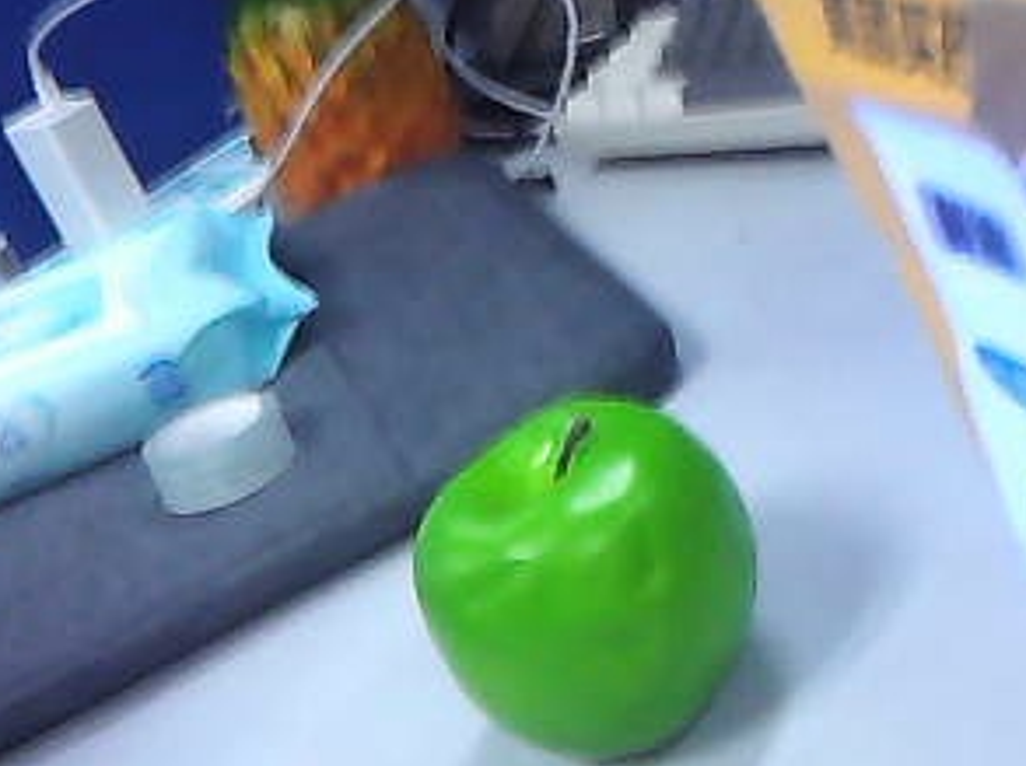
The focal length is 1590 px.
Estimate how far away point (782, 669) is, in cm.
39.4
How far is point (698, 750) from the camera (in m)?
0.378
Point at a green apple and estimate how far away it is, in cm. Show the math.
Location: (590, 554)
Endpoints: (475, 698), (715, 458)
Apparent size = √((715 − 475)² + (698 − 458)²) = 339 px
Real size ≈ 7.9 cm
Distance = focal length × real size / apparent size = 1590 × 7.9 / 339 = 37.1 cm
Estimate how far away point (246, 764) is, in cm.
43.6
